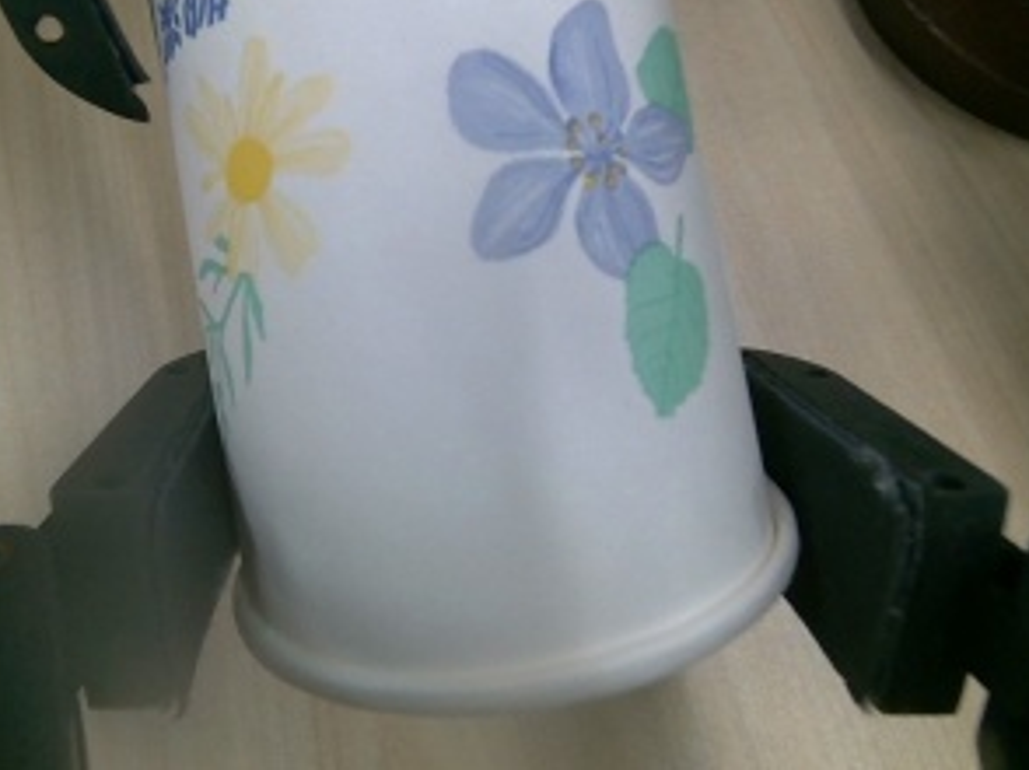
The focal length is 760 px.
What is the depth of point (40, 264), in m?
0.163
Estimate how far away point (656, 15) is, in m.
0.061
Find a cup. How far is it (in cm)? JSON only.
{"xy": [519, 533], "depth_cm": 5.6}
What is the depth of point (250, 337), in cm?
6.1
